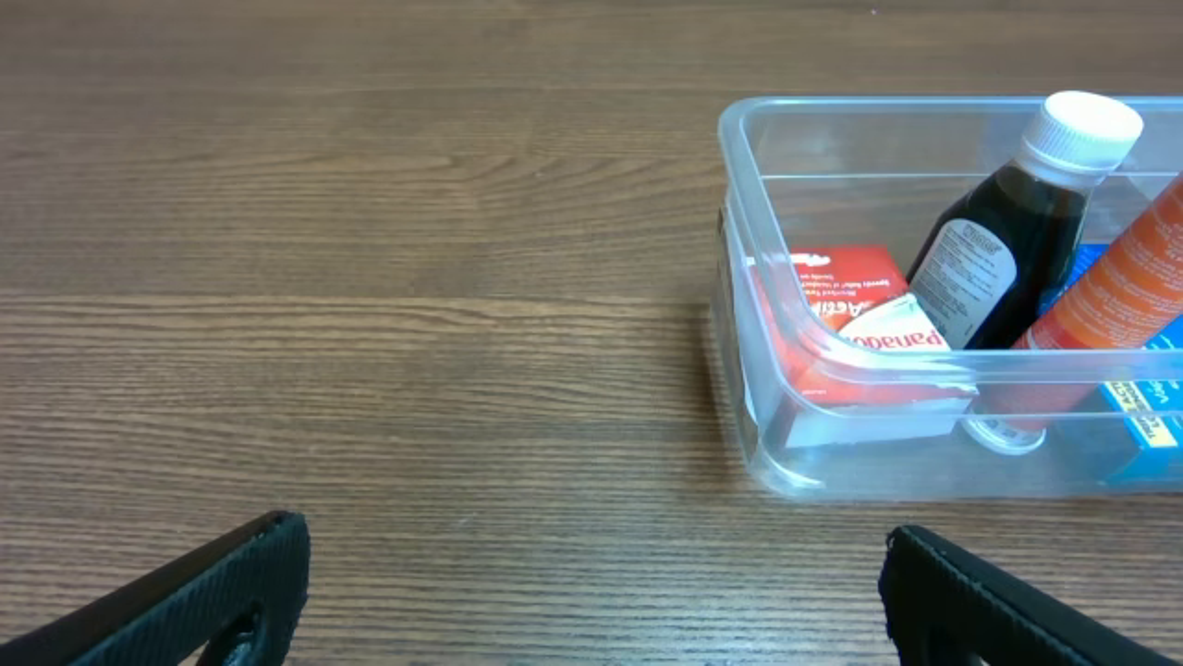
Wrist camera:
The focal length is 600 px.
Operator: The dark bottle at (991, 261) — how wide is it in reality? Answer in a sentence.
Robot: The breadth of the dark bottle at (991, 261) is about 4.1 cm.
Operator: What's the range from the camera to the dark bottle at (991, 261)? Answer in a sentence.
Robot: From the viewpoint of this photo, the dark bottle at (991, 261) is 23.1 cm away.
